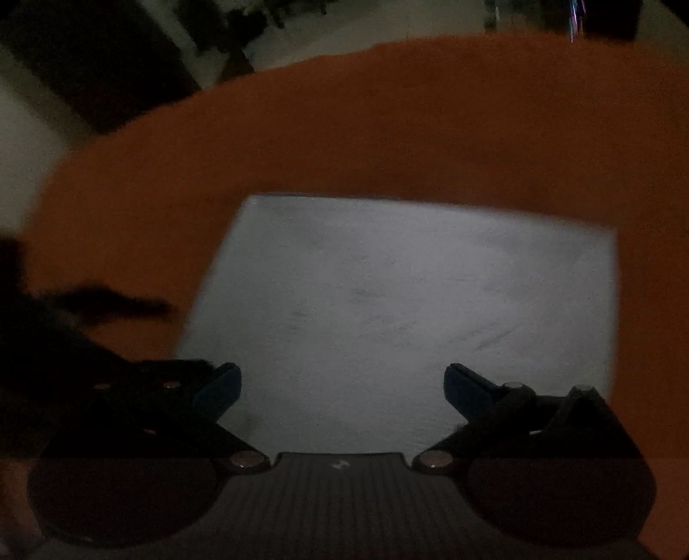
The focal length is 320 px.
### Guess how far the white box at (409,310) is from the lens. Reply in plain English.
It's about 8.4 inches away.

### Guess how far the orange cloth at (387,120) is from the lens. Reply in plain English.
It's about 11.5 inches away.

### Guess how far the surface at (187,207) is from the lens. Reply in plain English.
It's about 14.0 inches away.

